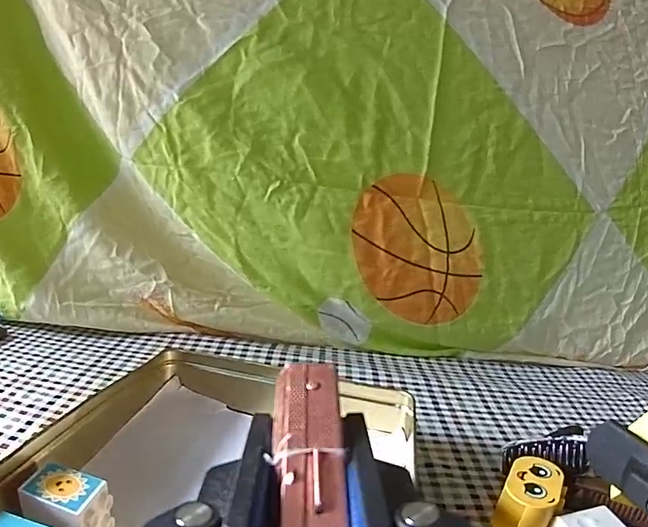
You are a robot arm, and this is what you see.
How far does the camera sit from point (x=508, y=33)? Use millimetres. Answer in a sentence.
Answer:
From the viewpoint of this photo, point (x=508, y=33) is 443 millimetres away.
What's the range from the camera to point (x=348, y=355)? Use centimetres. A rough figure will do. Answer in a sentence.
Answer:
The depth of point (x=348, y=355) is 51 centimetres.
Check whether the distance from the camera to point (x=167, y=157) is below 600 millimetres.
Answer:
yes
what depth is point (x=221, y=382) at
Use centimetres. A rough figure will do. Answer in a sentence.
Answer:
The camera sees point (x=221, y=382) at a depth of 34 centimetres.
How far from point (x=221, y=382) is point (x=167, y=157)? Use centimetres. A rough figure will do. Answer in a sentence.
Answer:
The straight-line distance between point (x=167, y=157) and point (x=221, y=382) is 24 centimetres.
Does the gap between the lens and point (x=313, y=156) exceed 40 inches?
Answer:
no
